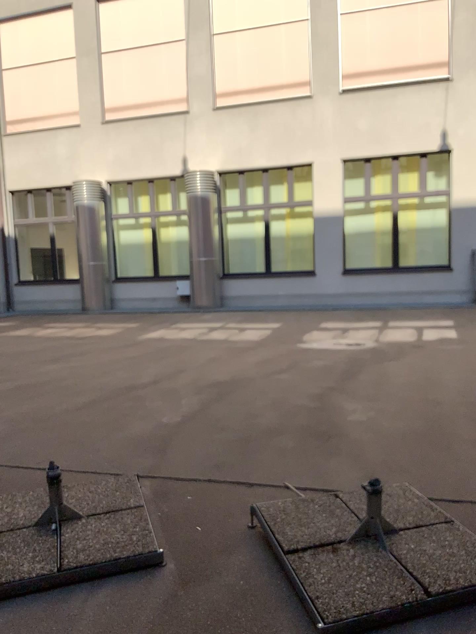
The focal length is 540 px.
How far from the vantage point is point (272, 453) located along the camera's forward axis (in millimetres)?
3533

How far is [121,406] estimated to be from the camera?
4.80 metres

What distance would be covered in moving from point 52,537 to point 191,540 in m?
0.62

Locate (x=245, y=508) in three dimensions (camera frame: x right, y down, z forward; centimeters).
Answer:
(3, 99, 275)

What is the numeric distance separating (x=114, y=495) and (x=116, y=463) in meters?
0.74

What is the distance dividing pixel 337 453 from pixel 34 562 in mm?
1934

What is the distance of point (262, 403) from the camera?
4.80m

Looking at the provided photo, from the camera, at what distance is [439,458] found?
334cm

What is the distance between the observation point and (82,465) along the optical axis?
135 inches

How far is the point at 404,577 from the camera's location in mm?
2029

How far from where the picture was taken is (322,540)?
89.6 inches

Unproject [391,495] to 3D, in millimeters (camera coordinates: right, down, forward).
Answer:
(745, 880, 2613)

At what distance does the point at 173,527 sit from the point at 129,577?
0.37m

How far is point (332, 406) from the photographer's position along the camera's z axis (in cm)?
462

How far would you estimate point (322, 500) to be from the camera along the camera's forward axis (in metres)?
2.60

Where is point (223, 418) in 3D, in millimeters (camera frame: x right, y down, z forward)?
(-130, 848, 4387)
